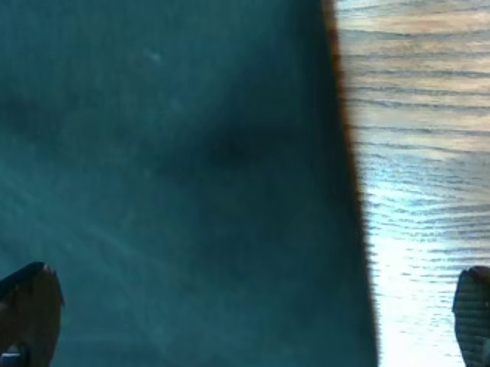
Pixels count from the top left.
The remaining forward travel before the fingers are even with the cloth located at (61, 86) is 0.125 m.
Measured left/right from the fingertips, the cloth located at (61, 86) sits 0.086 m to the left.
